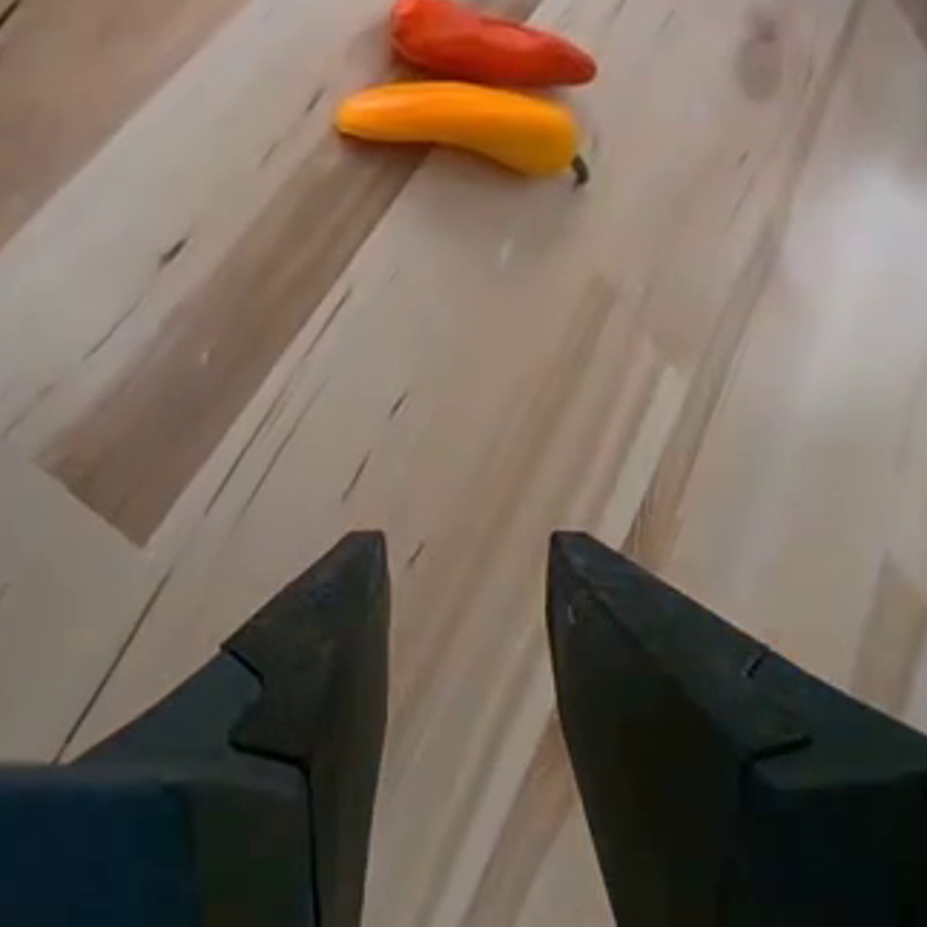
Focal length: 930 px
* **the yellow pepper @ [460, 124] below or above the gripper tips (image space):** above
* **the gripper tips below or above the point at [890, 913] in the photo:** above
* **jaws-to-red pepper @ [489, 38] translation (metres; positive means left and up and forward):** -0.009, +0.064, +0.110
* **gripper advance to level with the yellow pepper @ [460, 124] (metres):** 0.093
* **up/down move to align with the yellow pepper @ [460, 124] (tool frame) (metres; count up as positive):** +0.047
